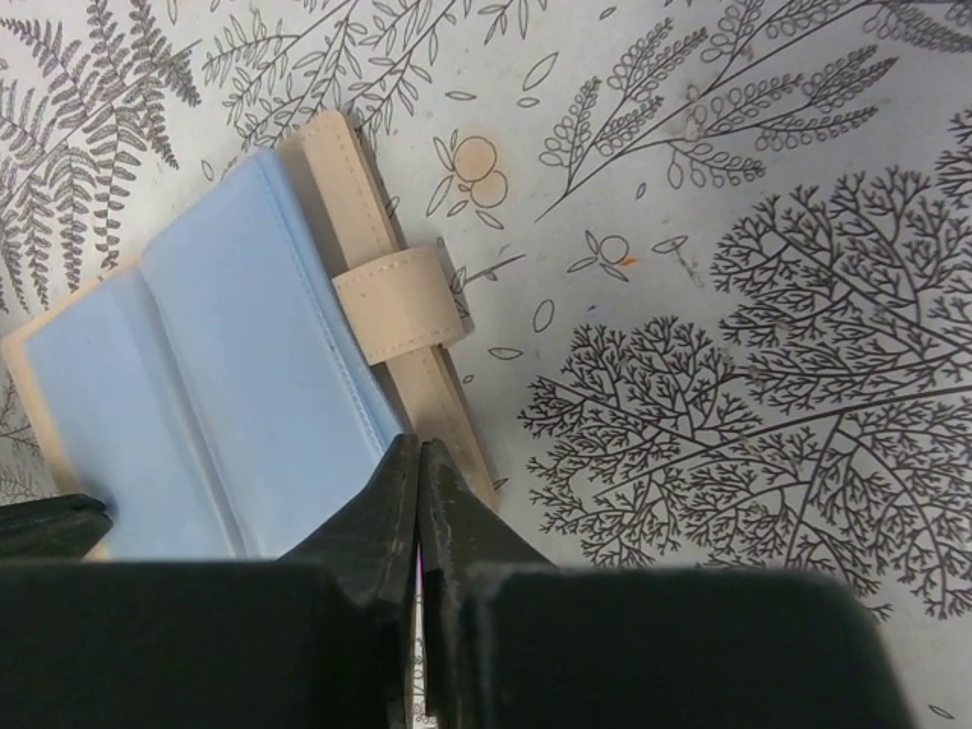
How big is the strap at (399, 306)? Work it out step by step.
Real size ≈ 2.4 cm
Edges: (351, 326), (450, 286)
Size in pixels = √((450 − 351)² + (326 − 286)²) = 107 px
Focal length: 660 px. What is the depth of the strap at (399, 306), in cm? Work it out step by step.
Depth = focal length × real size / size in pixels = 660 × 2.4 / 107 = 14.8 cm
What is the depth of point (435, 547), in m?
0.09
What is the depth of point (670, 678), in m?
0.03
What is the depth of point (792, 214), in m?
0.12
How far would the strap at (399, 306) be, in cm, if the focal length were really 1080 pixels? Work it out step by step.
Depth = focal length × real size / size in pixels = 1080 × 2.4 / 107 = 24.2 cm
